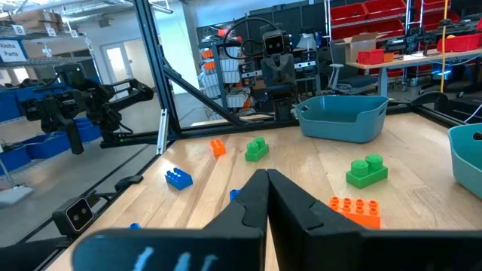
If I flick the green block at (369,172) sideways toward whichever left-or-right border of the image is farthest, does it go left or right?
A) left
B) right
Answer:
A) left
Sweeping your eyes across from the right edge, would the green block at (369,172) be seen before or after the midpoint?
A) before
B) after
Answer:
A) before
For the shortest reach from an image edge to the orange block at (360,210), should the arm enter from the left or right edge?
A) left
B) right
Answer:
B) right
